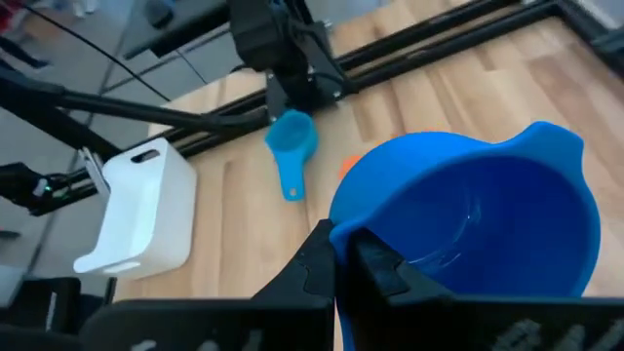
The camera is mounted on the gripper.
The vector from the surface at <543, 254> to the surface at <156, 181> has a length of 54.5 cm.
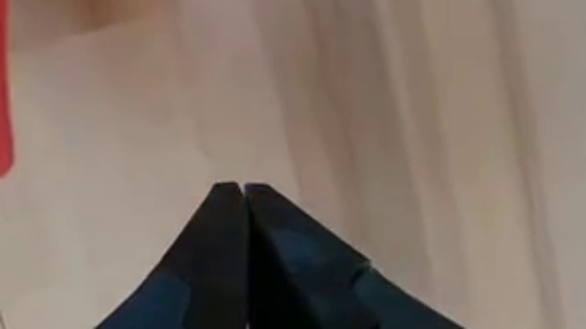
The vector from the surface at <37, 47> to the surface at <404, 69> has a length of 9.0 cm.
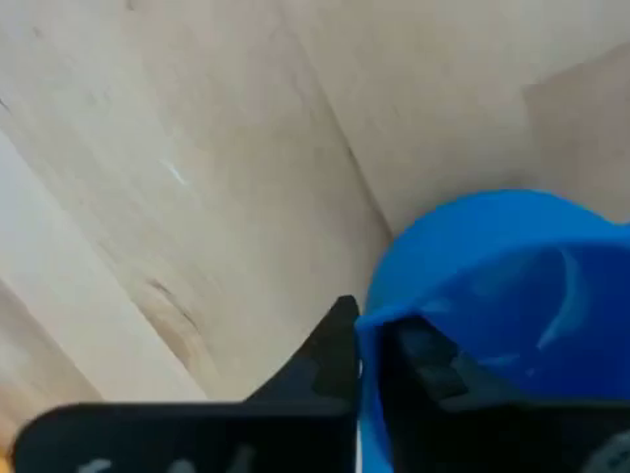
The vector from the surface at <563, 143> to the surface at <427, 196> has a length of 3.9 cm.
